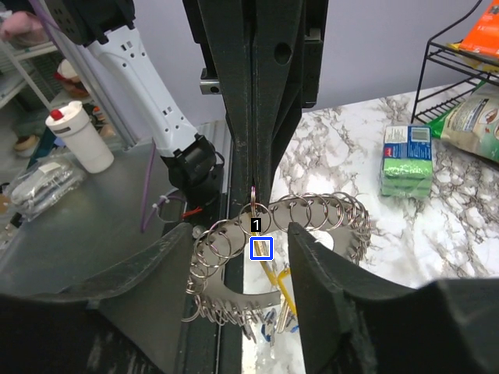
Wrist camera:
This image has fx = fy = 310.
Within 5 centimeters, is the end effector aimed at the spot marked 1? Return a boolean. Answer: True
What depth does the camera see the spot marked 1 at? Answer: 16.5 centimeters
